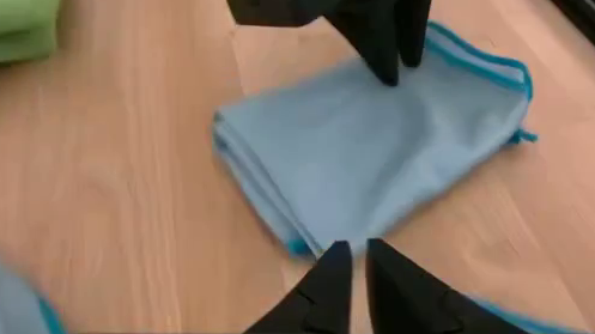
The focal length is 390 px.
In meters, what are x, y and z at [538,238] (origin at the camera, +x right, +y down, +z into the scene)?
(0.133, 0.040, 0.204)

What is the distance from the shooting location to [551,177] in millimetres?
231

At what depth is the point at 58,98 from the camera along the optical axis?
241 mm

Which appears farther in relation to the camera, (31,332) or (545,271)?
(545,271)

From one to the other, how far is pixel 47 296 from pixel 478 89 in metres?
0.27

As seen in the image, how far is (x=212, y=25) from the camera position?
0.29 meters

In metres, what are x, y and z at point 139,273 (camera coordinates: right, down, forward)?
(-0.073, 0.049, 0.180)

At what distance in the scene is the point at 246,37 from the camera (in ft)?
0.95

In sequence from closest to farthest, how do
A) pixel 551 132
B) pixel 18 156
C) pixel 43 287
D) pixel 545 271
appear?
1. pixel 43 287
2. pixel 545 271
3. pixel 18 156
4. pixel 551 132

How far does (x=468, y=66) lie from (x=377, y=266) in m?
0.22

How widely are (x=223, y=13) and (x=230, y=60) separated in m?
0.06

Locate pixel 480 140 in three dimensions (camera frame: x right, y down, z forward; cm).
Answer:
(11.0, -1.6, 22.7)

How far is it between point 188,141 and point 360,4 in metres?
0.12

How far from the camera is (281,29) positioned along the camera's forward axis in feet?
0.98

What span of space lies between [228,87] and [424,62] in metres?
0.14

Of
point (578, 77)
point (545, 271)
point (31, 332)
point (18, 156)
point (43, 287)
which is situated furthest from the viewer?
point (578, 77)

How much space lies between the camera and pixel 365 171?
218mm

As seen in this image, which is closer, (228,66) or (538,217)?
(538,217)

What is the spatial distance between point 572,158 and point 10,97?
34.9 centimetres

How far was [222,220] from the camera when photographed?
199 mm

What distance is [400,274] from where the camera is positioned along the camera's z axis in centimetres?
7.9

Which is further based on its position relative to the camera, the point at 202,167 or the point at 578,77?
the point at 578,77

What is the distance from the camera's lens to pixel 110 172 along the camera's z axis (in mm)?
212
